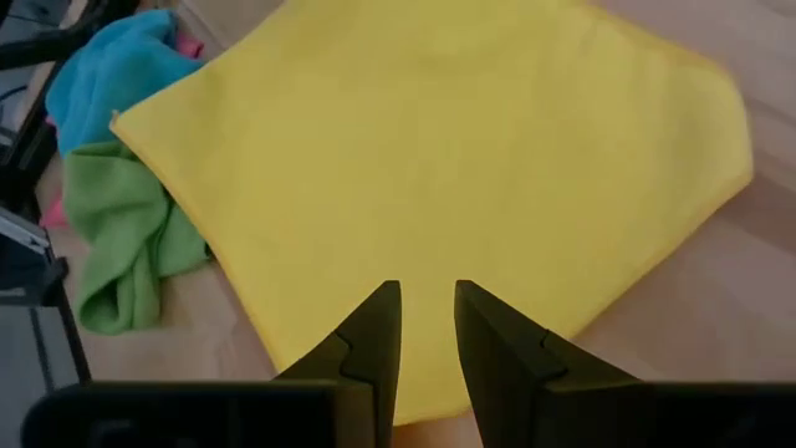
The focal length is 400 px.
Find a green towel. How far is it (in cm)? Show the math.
Location: (126, 215)
Opposite edges: (124, 146), (147, 326)
Span in pixels = √((147 − 124)² + (326 − 146)²) = 181 px
Real span ≈ 16.4 cm
Depth = focal length × real span ÷ span in pixels = 400 × 16.4 ÷ 181 = 36.2 cm
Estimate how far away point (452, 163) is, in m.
0.246
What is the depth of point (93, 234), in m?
0.388
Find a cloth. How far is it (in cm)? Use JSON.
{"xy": [128, 62], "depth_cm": 36.8}
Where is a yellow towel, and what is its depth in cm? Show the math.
Location: (424, 142)
Opposite edges: (240, 298), (635, 29)
Span in pixels = √((635 − 240)² + (298 − 29)²) = 478 px
Real span ≈ 31.1 cm
Depth = focal length × real span ÷ span in pixels = 400 × 31.1 ÷ 478 = 26.0 cm
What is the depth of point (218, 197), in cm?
34.3
